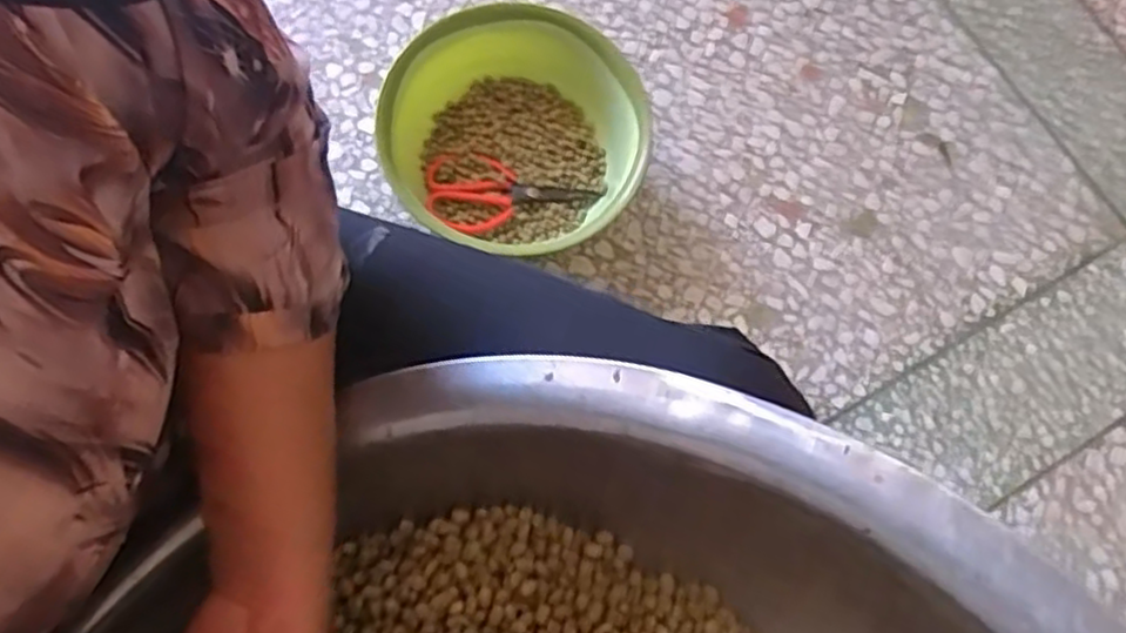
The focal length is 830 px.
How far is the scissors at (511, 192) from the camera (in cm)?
88.5
